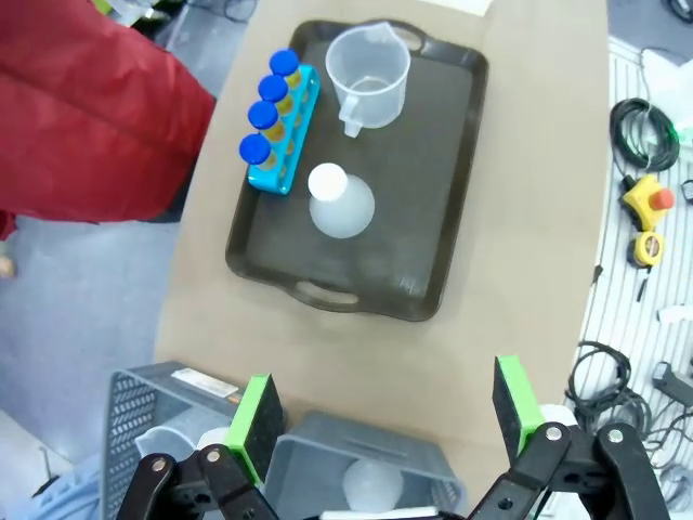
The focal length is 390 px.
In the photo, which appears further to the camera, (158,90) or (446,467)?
(158,90)

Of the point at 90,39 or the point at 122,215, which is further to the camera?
the point at 122,215

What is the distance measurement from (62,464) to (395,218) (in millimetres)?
2242

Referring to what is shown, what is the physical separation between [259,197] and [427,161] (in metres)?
0.234

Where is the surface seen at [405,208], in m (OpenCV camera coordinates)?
(0.073, -0.076, 0.511)

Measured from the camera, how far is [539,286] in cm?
49.6

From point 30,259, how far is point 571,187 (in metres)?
2.300

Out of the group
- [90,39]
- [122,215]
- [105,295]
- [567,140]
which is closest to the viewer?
[90,39]

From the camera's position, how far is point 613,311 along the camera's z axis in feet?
2.001

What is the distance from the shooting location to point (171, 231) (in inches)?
59.76

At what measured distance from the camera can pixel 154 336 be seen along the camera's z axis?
1498 mm

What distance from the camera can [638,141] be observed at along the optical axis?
1.995 feet

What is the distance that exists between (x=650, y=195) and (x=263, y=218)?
66.0 cm

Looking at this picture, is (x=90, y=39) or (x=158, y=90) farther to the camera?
(x=158, y=90)

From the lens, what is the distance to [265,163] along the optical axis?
0.467m

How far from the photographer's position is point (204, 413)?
489 mm

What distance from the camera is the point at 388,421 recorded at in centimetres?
50.8

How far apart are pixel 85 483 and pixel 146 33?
1.820m

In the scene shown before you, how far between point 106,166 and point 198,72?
1.249 m

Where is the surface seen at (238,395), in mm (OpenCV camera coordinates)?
(-146, 170, 486)

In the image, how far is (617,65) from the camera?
2.016 feet

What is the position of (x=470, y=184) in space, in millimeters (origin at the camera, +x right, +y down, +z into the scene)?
(163, -110, 509)

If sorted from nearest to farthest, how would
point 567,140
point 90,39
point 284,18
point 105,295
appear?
point 90,39
point 567,140
point 284,18
point 105,295
